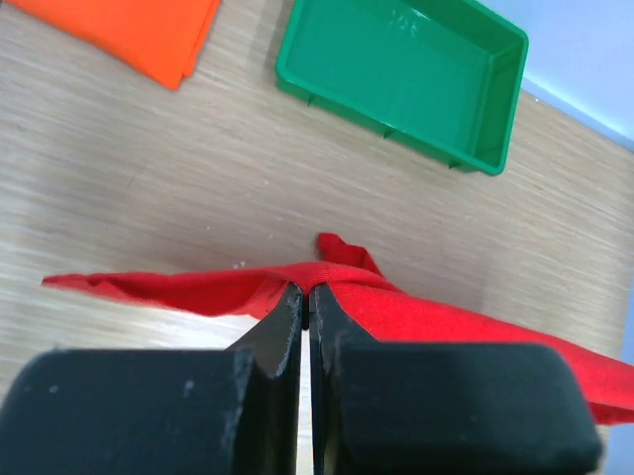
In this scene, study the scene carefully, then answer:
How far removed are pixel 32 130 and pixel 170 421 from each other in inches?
20.57

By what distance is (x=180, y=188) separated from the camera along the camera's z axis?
0.482 m

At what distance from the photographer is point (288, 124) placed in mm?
536

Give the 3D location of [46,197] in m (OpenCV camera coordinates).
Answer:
(-0.305, -0.047, 0.431)

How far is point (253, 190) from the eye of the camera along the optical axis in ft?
1.686

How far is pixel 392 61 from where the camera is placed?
596 millimetres

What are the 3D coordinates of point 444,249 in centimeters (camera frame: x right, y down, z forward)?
(20.1, 1.6, 61.7)

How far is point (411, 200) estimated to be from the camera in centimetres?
60.0

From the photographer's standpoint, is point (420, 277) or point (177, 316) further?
point (420, 277)

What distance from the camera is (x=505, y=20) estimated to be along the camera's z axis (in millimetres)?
596

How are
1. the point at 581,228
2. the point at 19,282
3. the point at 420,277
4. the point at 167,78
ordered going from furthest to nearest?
the point at 581,228 → the point at 420,277 → the point at 167,78 → the point at 19,282

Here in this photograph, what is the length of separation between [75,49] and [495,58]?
2.044 feet

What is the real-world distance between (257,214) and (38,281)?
25.9 cm

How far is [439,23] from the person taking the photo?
0.622 meters

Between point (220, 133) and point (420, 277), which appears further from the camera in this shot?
point (420, 277)

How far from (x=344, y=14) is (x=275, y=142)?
0.228 m

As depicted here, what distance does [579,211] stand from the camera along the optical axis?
2.395 ft
